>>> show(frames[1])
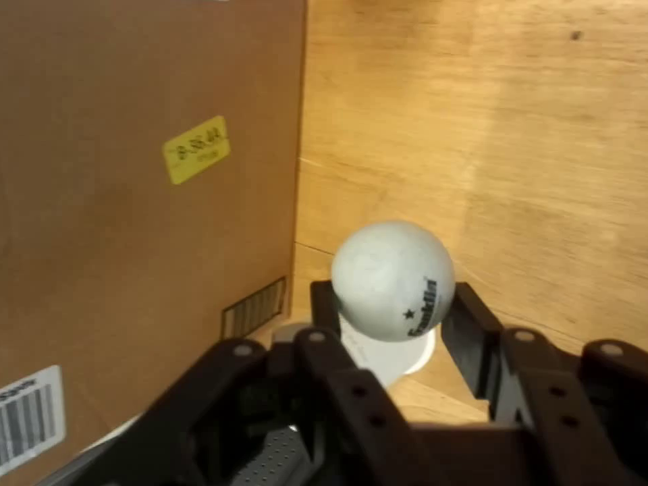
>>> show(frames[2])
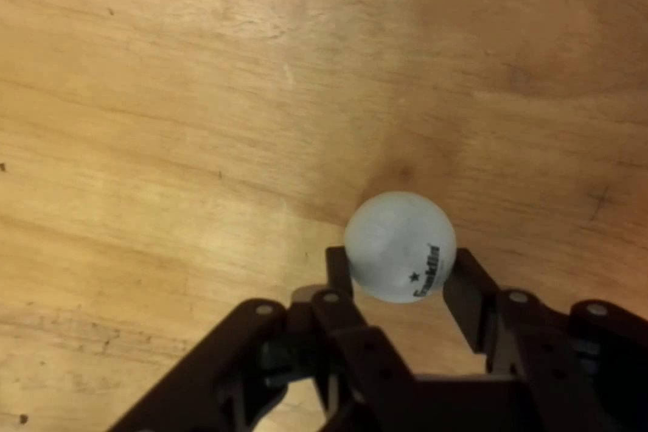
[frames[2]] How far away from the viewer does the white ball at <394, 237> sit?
15.7 cm

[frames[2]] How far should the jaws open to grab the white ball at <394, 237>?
4.0 cm

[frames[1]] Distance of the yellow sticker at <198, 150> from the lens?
28.7 cm

